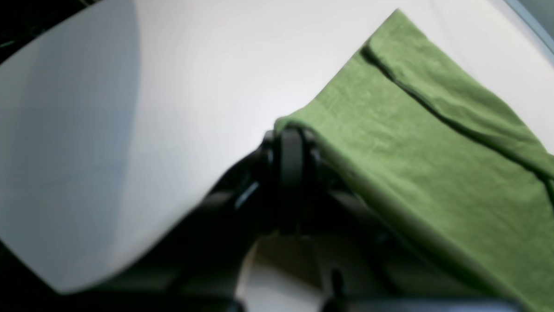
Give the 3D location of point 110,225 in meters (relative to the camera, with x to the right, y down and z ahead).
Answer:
(-0.110, 0.047, 0.169)

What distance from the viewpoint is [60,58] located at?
0.670 feet

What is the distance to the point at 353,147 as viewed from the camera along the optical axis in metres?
0.231

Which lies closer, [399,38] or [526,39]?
[399,38]

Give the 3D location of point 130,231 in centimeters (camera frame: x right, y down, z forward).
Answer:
(-9.8, 5.1, 17.0)

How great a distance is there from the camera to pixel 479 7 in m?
0.442

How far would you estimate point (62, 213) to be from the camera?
0.164 meters

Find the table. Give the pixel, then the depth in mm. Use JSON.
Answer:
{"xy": [166, 85], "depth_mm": 220}

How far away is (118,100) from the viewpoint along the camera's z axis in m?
0.204

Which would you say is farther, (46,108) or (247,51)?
(247,51)

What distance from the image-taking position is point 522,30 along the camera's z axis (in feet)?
1.505

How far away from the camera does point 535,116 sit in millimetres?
359

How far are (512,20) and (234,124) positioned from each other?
0.583 metres

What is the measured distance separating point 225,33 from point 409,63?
22.1 centimetres

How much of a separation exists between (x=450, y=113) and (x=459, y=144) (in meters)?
0.036

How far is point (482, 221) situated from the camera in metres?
0.245

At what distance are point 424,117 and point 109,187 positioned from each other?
305 mm
